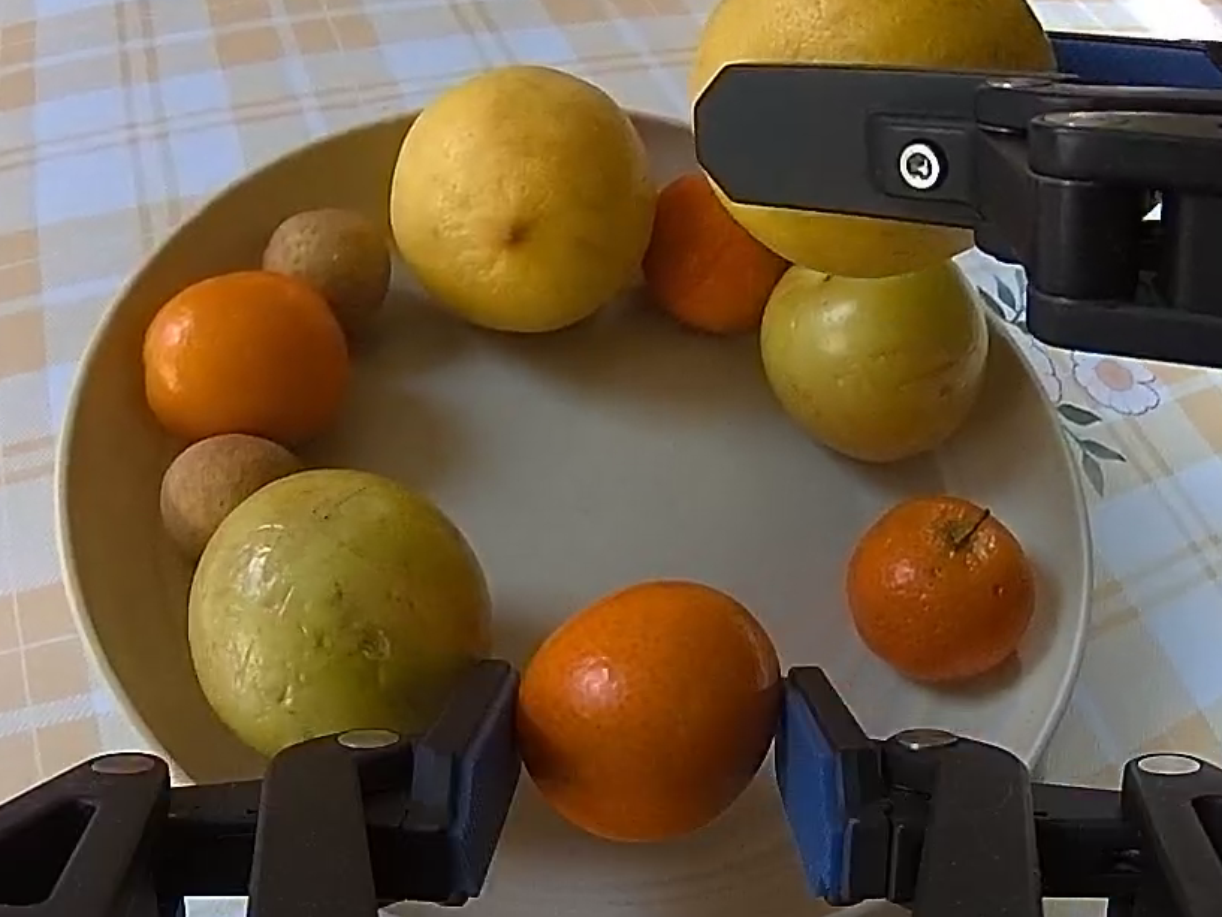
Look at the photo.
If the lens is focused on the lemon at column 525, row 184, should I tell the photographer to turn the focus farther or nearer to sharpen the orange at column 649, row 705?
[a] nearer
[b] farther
a
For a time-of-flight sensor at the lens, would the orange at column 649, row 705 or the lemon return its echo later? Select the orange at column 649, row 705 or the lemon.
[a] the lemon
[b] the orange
a
